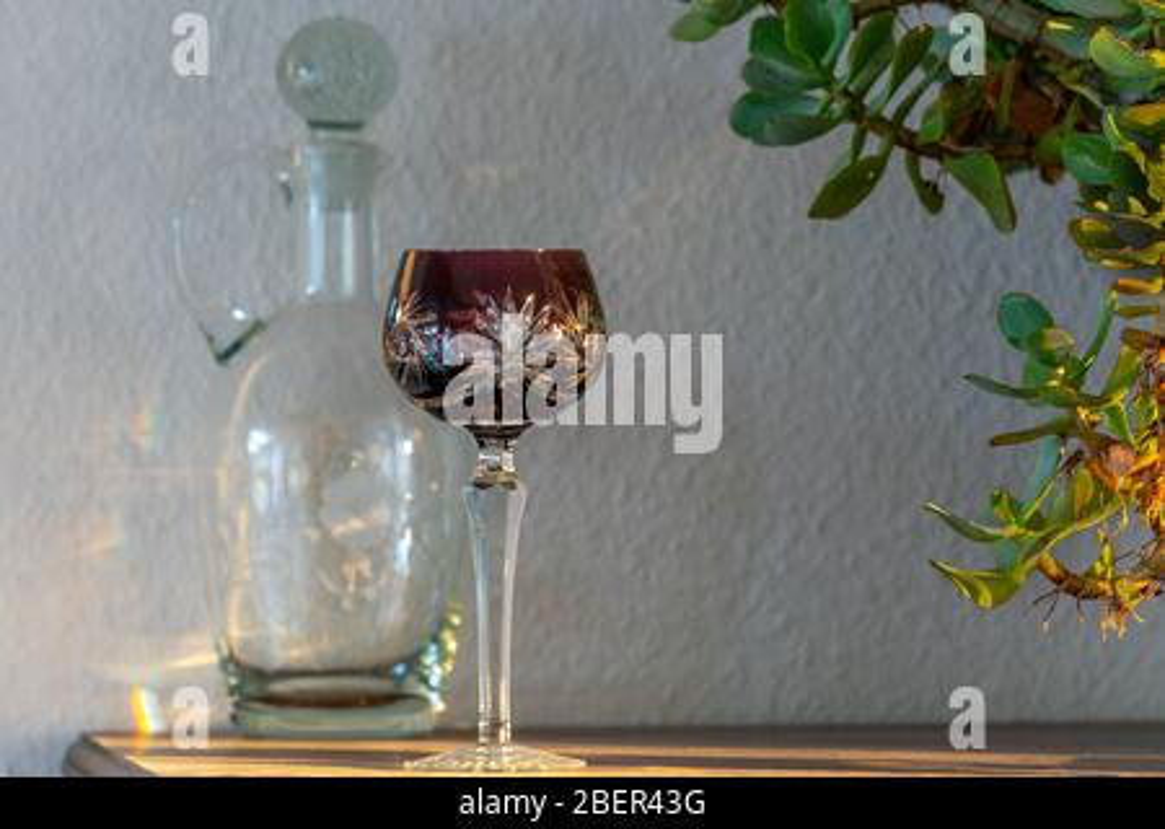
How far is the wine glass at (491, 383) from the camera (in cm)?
138.5
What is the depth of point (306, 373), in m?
1.508
